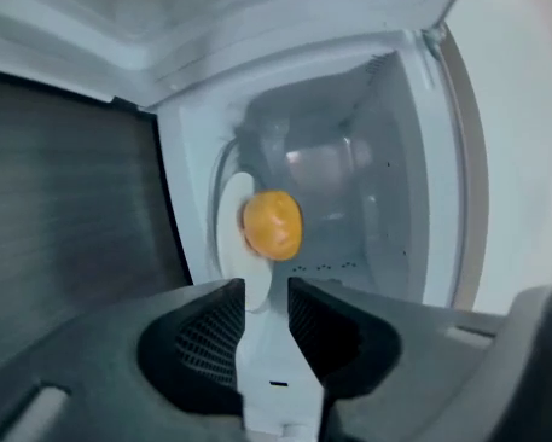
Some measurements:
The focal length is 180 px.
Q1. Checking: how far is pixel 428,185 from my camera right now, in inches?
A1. About 4.0 inches from the camera.

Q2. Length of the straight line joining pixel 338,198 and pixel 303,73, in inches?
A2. They're about 11.3 inches apart.

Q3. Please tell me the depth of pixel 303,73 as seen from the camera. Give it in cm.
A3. It's 10.6 centimetres away.

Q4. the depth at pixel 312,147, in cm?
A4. Approximately 34.2 centimetres.

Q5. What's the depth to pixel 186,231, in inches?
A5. 6.1 inches or so.

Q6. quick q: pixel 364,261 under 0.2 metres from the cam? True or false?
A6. False

